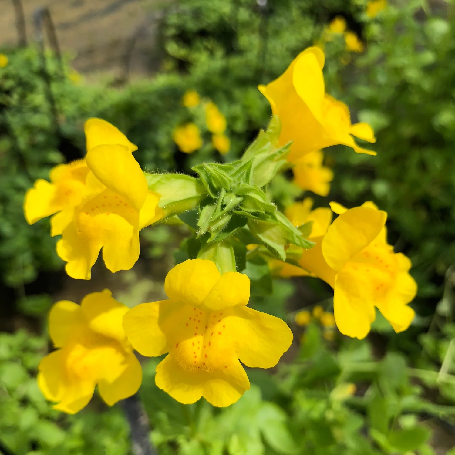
(1) For this image, determine the depth of the yellow petal with ruffled edge seen at (310, 80). Tell me briefly.
Solution: The camera is 120 mm from the yellow petal with ruffled edge seen at (310, 80).
(2) The yellow flower petal seen at (352, 304) — depth? Tell me briefly.
Solution: It's roughly 115 mm from the lens.
(3) What is the distance between the camera and the trumpet-shaped flower tube seen at (206, 334)? Tell me briefly.
Solution: Its depth is about 106 mm.
